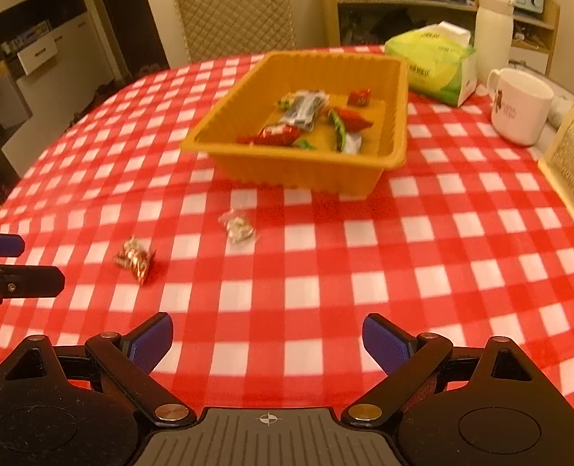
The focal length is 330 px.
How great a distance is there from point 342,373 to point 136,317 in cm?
18.3

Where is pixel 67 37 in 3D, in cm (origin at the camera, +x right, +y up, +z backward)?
(-178.4, 163.9, -190.6)

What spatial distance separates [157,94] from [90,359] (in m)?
0.62

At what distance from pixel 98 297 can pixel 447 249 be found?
1.100 feet

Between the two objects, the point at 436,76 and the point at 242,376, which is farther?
the point at 436,76

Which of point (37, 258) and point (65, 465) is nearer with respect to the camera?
point (65, 465)

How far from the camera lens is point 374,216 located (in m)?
0.31

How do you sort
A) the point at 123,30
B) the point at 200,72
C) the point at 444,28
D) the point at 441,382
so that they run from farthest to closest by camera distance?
the point at 123,30 → the point at 200,72 → the point at 444,28 → the point at 441,382

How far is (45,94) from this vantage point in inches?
70.61

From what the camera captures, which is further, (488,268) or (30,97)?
(30,97)

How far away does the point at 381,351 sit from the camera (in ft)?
0.37

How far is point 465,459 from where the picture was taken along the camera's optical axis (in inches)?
1.57

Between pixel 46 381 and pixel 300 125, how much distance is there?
1.282ft

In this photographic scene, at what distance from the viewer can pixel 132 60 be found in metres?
2.74

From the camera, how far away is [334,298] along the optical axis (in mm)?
259

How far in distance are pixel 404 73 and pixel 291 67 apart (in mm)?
178

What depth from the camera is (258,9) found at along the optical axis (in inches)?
39.93

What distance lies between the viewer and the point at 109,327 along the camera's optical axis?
0.853 ft

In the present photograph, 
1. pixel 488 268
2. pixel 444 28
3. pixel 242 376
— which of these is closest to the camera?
pixel 242 376

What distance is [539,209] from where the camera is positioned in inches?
11.27

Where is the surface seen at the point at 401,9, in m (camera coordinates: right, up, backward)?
(0.489, 0.932, -1.083)

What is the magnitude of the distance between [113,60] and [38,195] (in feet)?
9.78

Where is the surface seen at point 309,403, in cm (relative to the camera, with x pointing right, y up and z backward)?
(1.6, -11.6, -20.3)
